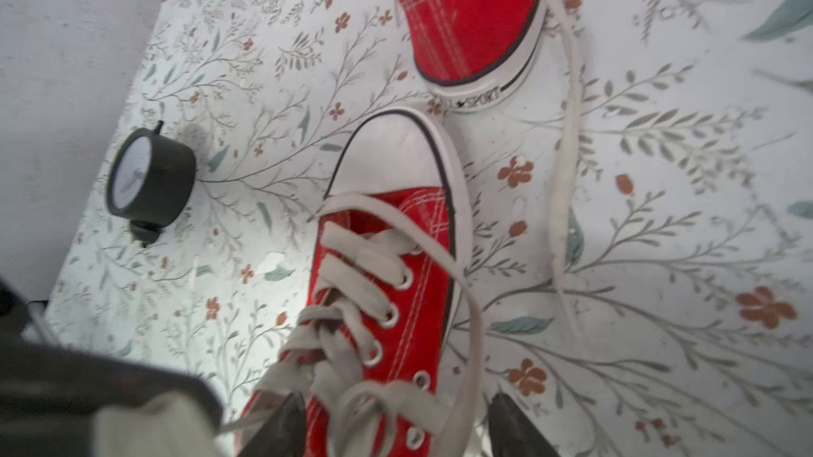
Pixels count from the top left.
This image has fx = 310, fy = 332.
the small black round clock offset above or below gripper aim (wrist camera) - up 0.5 centimetres
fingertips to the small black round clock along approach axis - 21.1 centimetres
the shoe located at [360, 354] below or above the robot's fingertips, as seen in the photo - above
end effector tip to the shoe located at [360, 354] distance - 3.4 centimetres
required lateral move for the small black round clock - left
